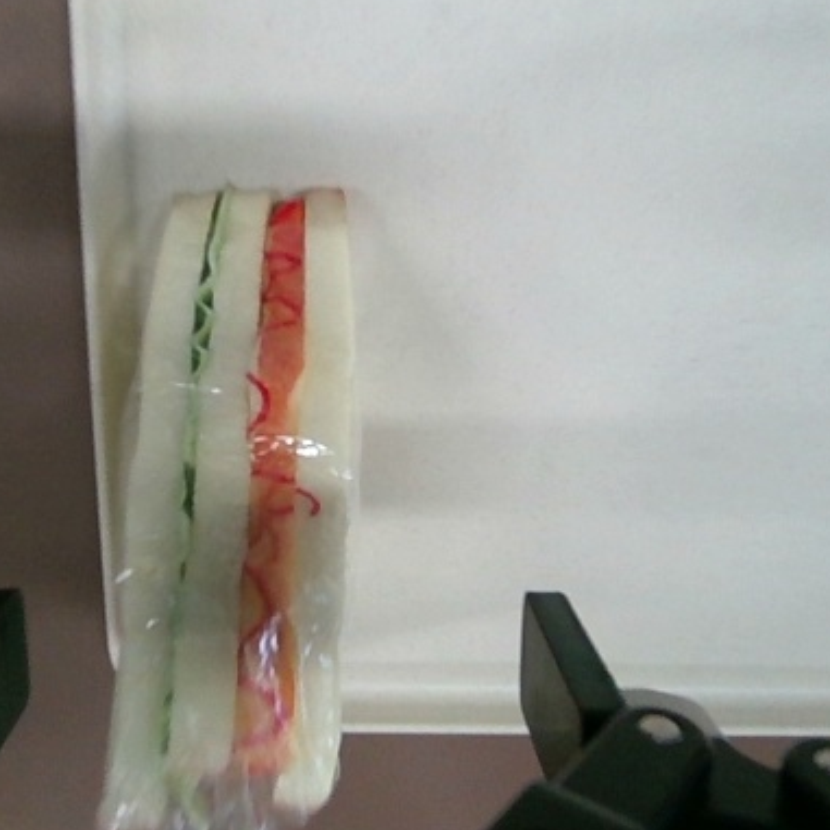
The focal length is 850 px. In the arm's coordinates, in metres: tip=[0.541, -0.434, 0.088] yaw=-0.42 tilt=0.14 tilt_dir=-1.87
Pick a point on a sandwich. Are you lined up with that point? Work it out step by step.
Sandwich: at (240, 521)
Where the gripper would land: (283, 571)
Error right in the picture ≈ -0.009 m
Error up in the picture ≈ 0.007 m
Picture right, in the arm's axes = (cos(yaw), sin(yaw)) = (cos(-0.42), sin(-0.42)) = (0.913, -0.408)
Picture up, in the arm's axes = (-sin(yaw), cos(yaw)) = (0.408, 0.913)
Move = error right × picture right + error up × picture up = -0.009 × (0.913, -0.408) + 0.007 × (0.408, 0.913) = (-0.005, 0.010) m
Target = tip + move = (0.541, -0.434) + (-0.005, 0.010) = (0.536, -0.424) m
Distance to move = √((-0.005)² + 0.010²) = 0.011 m
Lined up (within 0.02 m)? 0.011 < 0.02, so yes
